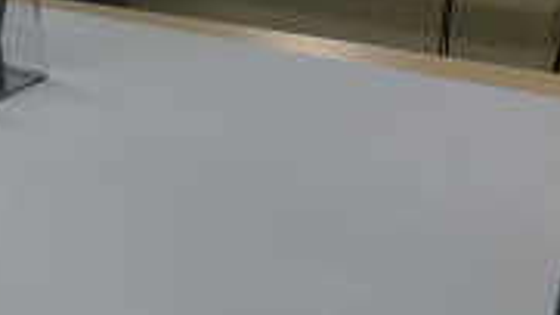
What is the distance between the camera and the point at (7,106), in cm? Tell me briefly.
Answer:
Along the camera's viewing axis, the point at (7,106) is 40 cm out.
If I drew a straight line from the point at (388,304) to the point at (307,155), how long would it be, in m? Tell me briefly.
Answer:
As the crow flies, the point at (388,304) to the point at (307,155) is 0.12 m.
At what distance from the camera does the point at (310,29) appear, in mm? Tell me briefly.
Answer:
The point at (310,29) has a depth from the camera of 1634 mm.
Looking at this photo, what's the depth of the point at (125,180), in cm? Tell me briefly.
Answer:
The point at (125,180) appears at a camera distance of 32 cm.
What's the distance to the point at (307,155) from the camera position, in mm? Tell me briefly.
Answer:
Relative to the camera, the point at (307,155) sits at a depth of 350 mm.
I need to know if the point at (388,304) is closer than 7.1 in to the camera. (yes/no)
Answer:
no
